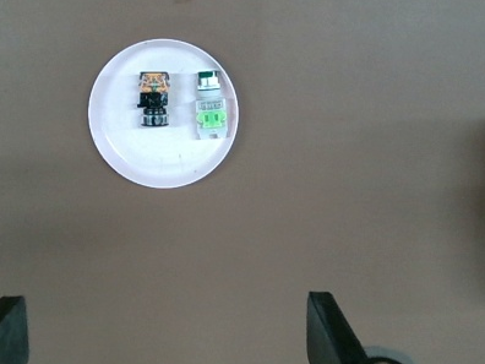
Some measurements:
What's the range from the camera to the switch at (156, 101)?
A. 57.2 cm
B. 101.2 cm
A.
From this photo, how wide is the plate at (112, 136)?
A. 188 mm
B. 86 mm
A.
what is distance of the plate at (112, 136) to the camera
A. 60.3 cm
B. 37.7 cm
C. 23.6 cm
A.
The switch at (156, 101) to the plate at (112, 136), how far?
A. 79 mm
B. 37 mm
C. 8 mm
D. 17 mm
A.
